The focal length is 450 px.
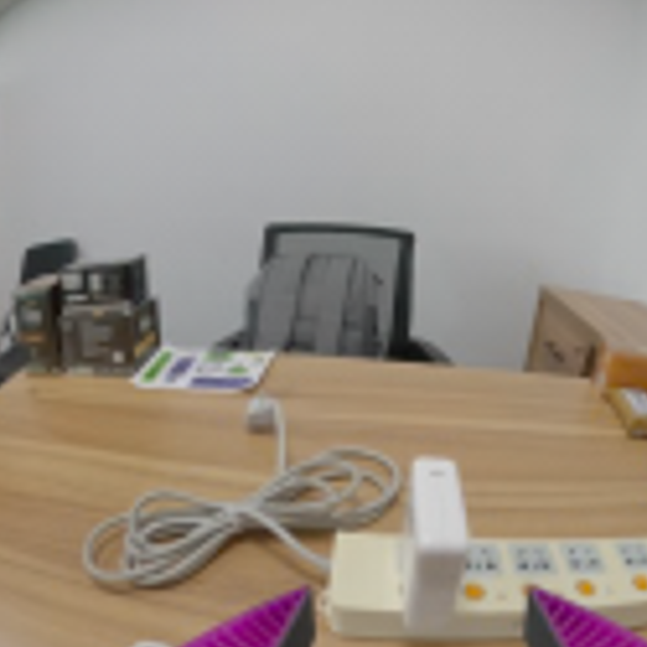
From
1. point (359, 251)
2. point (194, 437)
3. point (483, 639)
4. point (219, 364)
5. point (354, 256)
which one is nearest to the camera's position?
point (483, 639)

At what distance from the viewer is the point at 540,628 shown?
0.104m

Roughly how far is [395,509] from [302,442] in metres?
0.140

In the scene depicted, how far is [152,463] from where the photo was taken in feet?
1.411

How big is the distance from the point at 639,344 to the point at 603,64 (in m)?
1.294

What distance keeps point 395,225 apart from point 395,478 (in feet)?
4.525

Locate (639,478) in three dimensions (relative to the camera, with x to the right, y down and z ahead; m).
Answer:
(0.350, 0.162, 0.394)

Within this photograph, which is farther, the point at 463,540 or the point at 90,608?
the point at 90,608

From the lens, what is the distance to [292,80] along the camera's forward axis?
1.525 meters

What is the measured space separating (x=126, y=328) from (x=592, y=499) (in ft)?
2.036

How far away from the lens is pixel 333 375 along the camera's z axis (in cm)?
64.1

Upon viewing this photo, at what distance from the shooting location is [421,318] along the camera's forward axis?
5.736ft

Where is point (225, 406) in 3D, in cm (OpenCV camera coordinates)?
(-12.4, 9.6, 54.8)

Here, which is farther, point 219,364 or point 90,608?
point 219,364

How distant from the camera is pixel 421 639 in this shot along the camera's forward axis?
0.238 metres

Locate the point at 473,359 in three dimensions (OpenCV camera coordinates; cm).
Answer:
(60.7, 13.7, 177.2)

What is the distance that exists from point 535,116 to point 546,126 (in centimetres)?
5.8

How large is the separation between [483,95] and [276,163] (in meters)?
0.795

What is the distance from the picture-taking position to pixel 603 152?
1.469m

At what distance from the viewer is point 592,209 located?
5.069 feet

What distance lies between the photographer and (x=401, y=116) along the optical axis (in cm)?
153.5

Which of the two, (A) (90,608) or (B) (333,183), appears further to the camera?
(B) (333,183)

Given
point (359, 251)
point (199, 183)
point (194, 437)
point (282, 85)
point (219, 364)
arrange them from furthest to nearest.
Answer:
point (199, 183) → point (282, 85) → point (359, 251) → point (219, 364) → point (194, 437)
